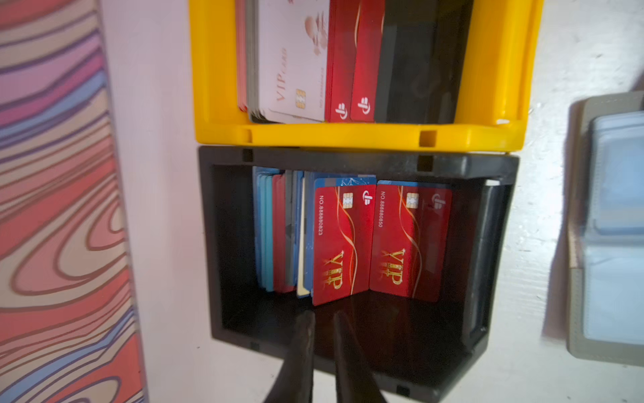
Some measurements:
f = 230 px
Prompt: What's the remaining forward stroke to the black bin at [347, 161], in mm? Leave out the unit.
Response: 44

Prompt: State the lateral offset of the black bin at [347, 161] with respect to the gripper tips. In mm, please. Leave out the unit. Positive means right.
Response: +12

